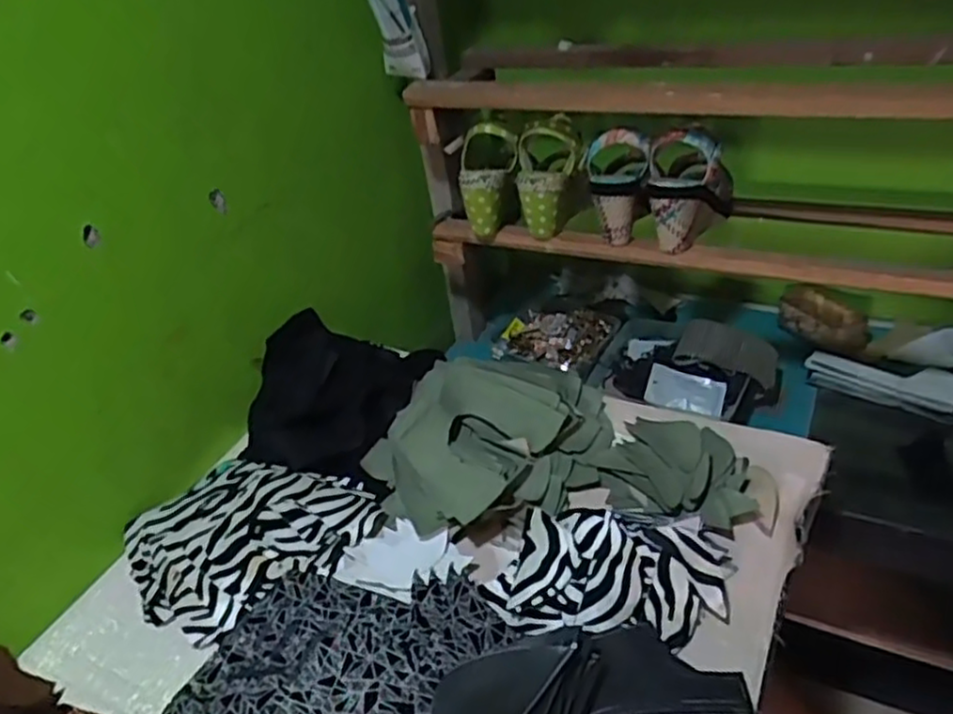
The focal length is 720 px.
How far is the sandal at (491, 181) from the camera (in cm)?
95.6
